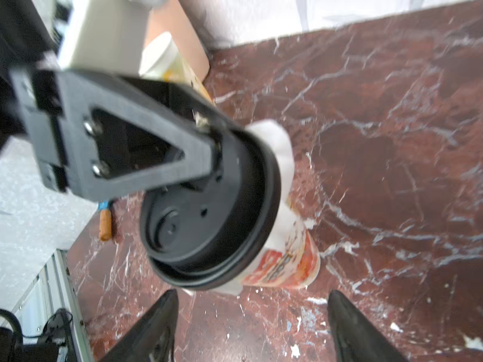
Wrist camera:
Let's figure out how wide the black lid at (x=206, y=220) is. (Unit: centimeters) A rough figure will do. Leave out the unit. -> 5
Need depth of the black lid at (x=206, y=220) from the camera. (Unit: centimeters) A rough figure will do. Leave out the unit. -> 9
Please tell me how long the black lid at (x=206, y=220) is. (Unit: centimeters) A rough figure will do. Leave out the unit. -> 8
